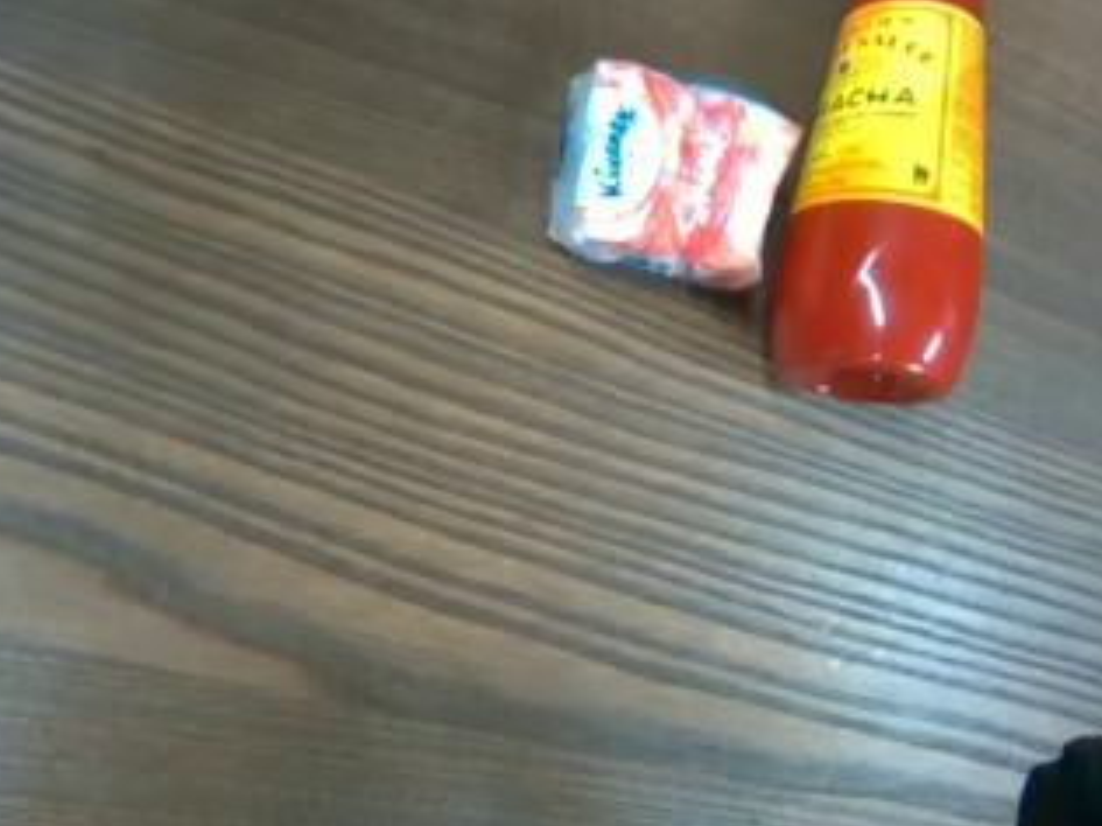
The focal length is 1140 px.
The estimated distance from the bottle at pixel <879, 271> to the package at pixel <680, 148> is 69 mm.
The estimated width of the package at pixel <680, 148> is 66 mm.
